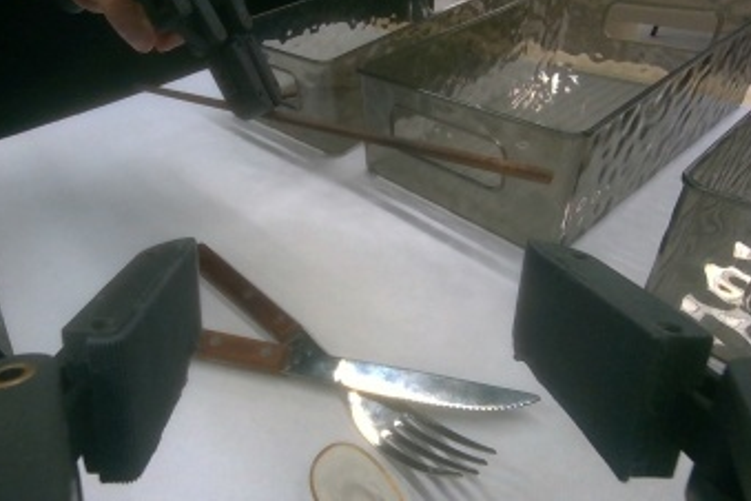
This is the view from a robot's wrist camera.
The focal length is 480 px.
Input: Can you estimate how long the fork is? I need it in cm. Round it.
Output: 5 cm
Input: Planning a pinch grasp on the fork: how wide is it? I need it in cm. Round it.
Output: 2 cm
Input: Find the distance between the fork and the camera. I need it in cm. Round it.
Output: 20 cm
